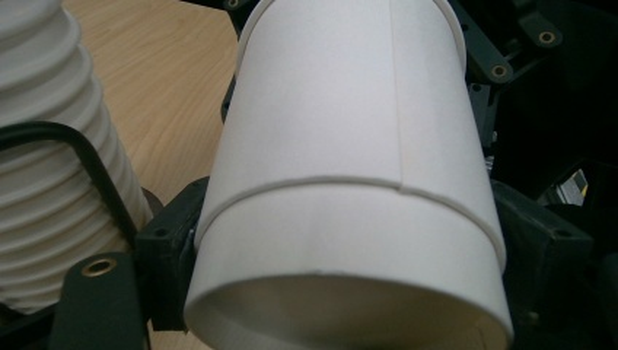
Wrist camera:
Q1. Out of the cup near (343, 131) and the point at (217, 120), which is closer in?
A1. That would be the cup near (343, 131).

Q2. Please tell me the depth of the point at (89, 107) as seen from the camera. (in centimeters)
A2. That's 12.6 centimeters.

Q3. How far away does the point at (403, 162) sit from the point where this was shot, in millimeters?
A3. It's roughly 57 millimeters from the lens.

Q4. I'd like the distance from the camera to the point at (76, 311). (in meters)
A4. I'd say 0.053 meters.

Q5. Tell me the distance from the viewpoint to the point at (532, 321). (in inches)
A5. The point at (532, 321) sits about 2.7 inches away.

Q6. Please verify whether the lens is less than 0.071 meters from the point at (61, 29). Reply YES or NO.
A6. NO

